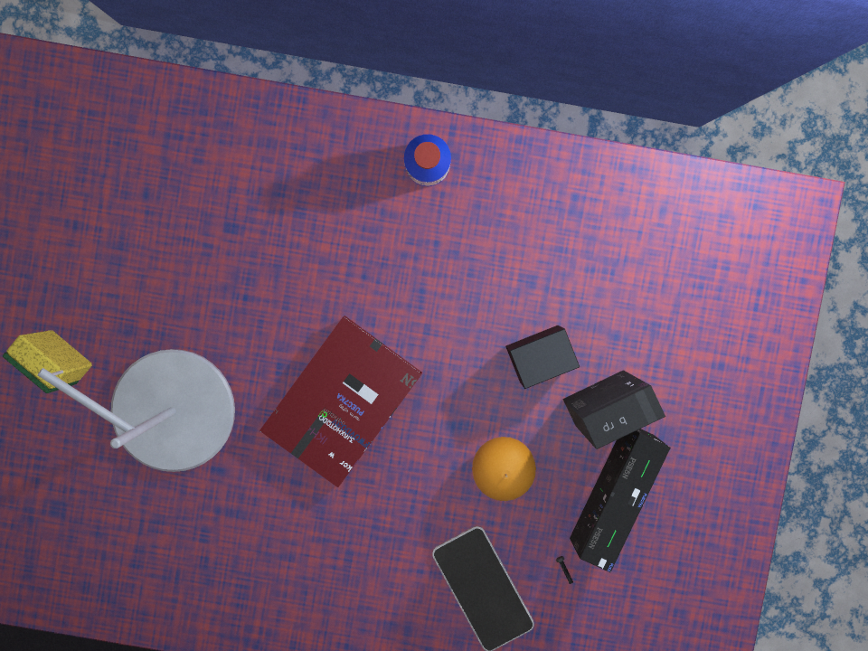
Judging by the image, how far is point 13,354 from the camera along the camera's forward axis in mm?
1184

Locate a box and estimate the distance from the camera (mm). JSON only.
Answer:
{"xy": [613, 408], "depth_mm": 1194}

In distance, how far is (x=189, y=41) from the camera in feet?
7.377

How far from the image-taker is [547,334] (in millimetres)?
1305

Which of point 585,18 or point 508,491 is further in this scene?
point 585,18

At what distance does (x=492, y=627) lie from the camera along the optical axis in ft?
4.516

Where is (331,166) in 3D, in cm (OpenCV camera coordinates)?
(-12.8, -19.9, 135.0)

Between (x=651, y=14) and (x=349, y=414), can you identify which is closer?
(x=349, y=414)

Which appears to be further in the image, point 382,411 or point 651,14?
point 651,14

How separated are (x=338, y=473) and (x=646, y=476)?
376 mm

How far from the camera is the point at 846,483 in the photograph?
2.307 metres

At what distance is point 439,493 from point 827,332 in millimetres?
1249

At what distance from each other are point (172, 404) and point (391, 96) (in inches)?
43.29

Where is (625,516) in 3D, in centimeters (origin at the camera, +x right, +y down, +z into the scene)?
(22.7, 22.7, 127.9)

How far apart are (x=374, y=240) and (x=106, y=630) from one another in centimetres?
60.7

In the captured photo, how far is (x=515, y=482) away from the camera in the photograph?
1303 millimetres

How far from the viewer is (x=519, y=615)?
1.376 m

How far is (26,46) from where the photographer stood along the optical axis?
4.398ft
